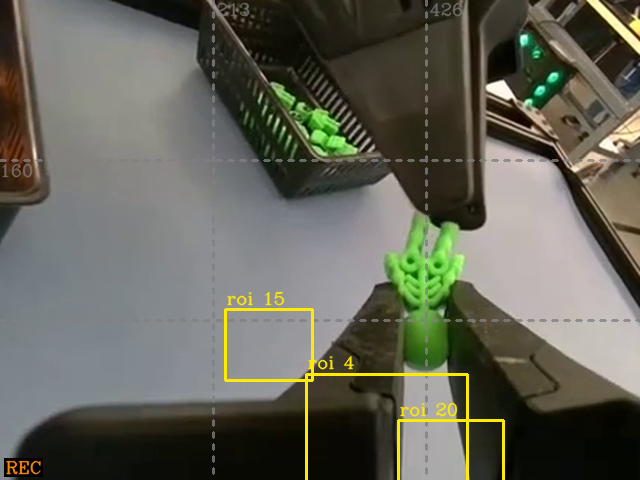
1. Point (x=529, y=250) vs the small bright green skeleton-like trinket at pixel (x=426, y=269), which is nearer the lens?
small bright green skeleton-like trinket at pixel (x=426, y=269)
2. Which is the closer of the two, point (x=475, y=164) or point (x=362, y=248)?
point (x=475, y=164)
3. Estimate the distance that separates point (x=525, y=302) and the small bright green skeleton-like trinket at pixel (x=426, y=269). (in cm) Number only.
29.6
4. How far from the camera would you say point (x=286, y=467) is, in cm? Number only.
3.6
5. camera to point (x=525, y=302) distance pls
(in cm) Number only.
36.4
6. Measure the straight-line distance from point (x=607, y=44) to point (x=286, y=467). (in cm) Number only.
366.0
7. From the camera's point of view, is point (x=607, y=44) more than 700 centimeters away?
no
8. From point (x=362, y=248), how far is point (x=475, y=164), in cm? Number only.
21.9
